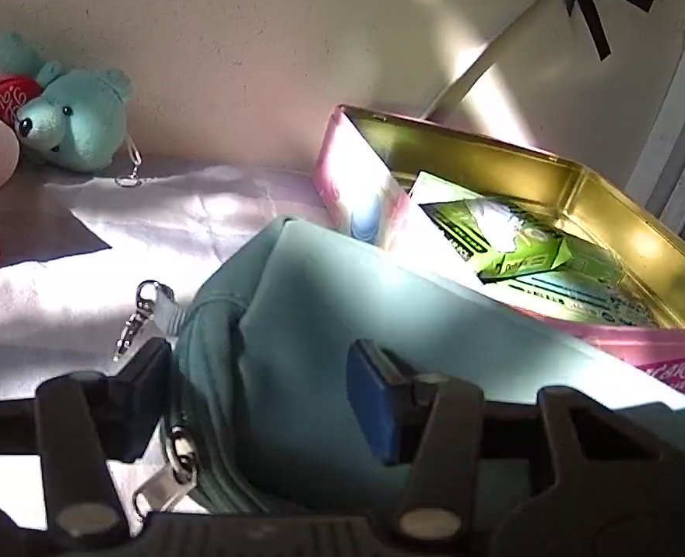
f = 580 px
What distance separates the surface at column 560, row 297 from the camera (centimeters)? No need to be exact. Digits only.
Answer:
38
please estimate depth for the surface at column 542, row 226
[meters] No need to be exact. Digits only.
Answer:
0.41
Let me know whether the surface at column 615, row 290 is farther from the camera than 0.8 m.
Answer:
No.
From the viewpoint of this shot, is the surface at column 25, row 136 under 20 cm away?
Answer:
No.
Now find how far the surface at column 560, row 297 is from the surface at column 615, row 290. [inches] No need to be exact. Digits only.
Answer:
3
